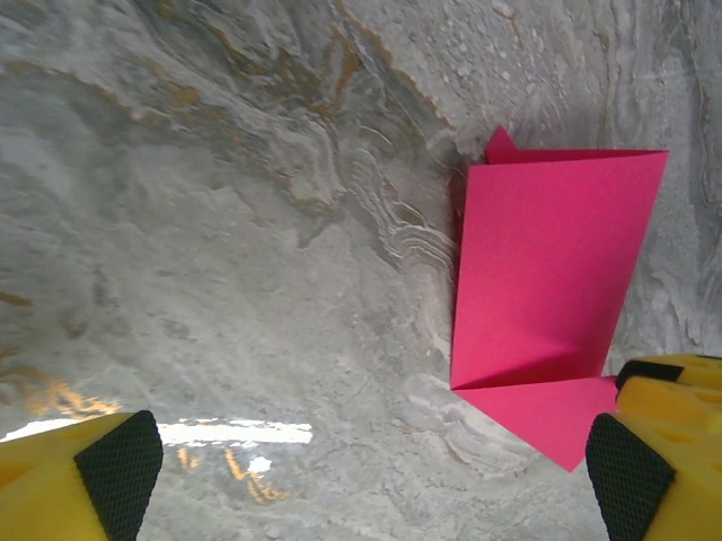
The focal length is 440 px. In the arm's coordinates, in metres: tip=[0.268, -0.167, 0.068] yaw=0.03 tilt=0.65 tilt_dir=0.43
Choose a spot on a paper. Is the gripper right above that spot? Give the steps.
Paper: pixel (557, 219)
Going straight down, the gripper lands at: (269, 352)
Offset right in the image ≈ 0.112 m
Offset up in the image ≈ 0.038 m
Image right, in the arm's axes = (cos(yaw), sin(yaw)) = (cos(0.03), sin(0.03)) = (1.000, 0.030)
Image up, in the arm's axes = (-sin(yaw), cos(yaw)) = (-0.030, 1.000)
Move = offset right × image right + offset up × image up = 0.112 × (1.000, 0.030) + 0.038 × (-0.030, 1.000) = (0.111, 0.041) m
Target = tip + move = (0.268, -0.167) + (0.111, 0.041) = (0.379, -0.126) m
Distance to move = √(0.111² + 0.041²) = 0.118 m
Lined up (within 0.02 m)? 0.118 ≥ 0.02, so no
